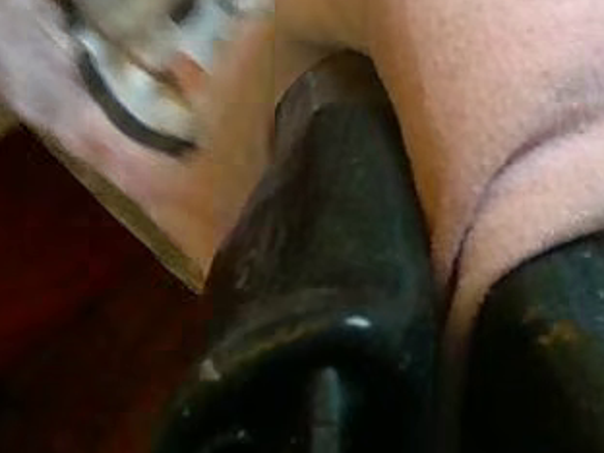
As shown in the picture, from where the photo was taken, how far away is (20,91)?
38.4cm

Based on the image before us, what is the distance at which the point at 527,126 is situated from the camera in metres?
0.056

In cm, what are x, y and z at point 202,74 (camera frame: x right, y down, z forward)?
(-4.4, -6.6, 33.6)

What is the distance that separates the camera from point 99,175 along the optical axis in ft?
1.249

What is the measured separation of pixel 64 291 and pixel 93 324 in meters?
0.057

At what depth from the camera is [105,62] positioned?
0.364 m

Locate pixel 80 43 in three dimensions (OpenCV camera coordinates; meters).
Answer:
(-0.104, -0.087, 0.368)

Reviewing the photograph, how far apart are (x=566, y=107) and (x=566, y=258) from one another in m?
0.012

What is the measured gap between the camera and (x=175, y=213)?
1.139 ft

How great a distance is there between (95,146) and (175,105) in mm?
53

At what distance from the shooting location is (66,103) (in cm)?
37.7

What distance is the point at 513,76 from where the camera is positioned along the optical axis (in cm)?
5.8

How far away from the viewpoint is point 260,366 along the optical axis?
6.9 cm

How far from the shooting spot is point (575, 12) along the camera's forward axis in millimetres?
61

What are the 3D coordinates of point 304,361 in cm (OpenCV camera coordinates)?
(0.0, 1.1, 6.8)
